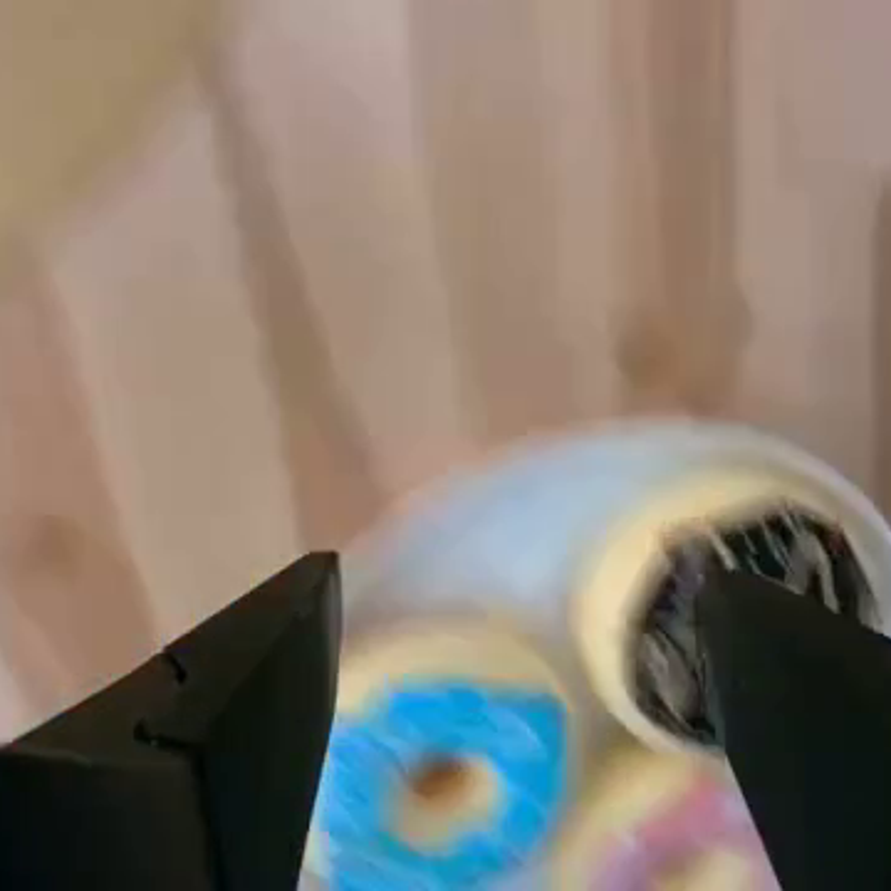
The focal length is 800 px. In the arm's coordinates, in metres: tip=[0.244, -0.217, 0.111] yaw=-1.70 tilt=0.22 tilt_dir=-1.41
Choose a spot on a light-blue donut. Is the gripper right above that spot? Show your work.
Light-blue donut: pixel (444, 773)
Going straight down, the gripper lands at: (410, 416)
Offset right in the picture ≈ 0.002 m
Offset up in the picture ≈ -0.087 m
Picture right, in the arm's axes = (cos(yaw), sin(yaw)) = (cos(-1.70), sin(-1.70)) = (-0.129, -0.992)
Picture up, in the arm's axes = (-sin(yaw), cos(yaw)) = (0.992, -0.129)
Move = offset right * picture right + offset up * picture up = 0.002 * (-0.129, -0.992) + (-0.087) * (0.992, -0.129) = (-0.087, 0.009) m
Target = tip + move = (0.244, -0.217) + (-0.087, 0.009) = (0.157, -0.208) m
Length of the move = sqrt((-0.087)^2 + 0.009^2) = 0.087 m
Lined up (within 0.02 m)? 0.087 >= 0.02, so no
